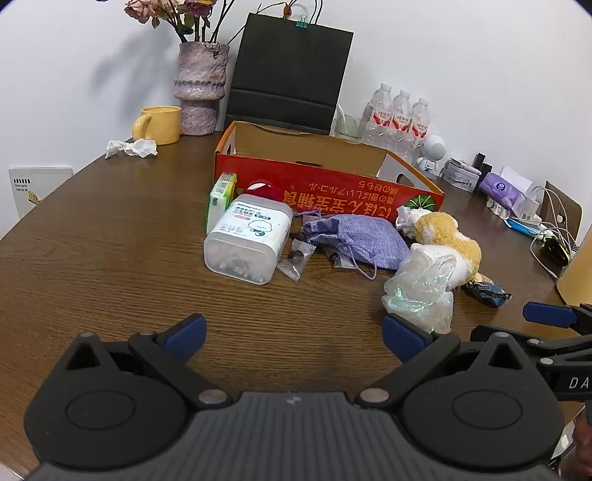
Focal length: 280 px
[INFO] camera-to-surface at (283,285) distance: 24.7 cm
[INFO] proximity winner the surface at (295,187) vs the surface at (463,143): the surface at (295,187)
[INFO] the surface at (153,277) camera range: 22.0 cm
